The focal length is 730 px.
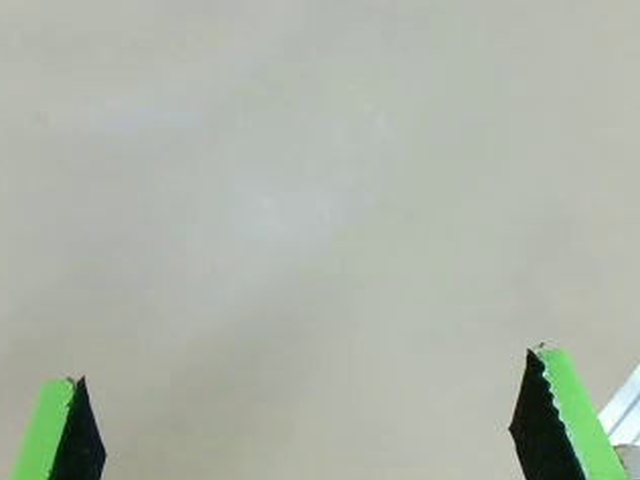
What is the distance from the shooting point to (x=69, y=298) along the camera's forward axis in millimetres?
338

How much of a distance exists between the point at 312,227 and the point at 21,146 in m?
0.150

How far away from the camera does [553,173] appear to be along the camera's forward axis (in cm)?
41.1

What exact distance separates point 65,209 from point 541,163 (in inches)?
10.26

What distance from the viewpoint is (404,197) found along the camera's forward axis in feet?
1.261

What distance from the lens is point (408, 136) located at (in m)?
0.384

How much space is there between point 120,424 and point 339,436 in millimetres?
113

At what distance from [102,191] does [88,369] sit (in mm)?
87

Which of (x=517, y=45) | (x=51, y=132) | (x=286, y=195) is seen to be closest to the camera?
(x=51, y=132)

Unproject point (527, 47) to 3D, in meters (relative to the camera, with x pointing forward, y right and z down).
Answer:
(0.404, 0.121, -0.110)

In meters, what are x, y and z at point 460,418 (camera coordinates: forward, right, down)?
(0.399, 0.079, 0.100)

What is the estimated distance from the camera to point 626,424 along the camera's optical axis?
60.5 cm

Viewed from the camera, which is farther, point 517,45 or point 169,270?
point 517,45

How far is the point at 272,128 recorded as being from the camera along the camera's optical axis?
36.3 cm

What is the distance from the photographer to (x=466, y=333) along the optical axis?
0.398 meters

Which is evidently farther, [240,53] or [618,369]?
[618,369]

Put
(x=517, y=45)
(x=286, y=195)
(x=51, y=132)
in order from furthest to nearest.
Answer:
(x=517, y=45), (x=286, y=195), (x=51, y=132)

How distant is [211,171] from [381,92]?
3.90 inches

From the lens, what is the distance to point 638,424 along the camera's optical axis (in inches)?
24.05

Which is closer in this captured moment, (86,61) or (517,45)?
(86,61)

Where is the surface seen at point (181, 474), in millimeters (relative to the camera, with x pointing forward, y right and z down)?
(355, -69, 120)

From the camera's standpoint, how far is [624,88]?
0.425 metres
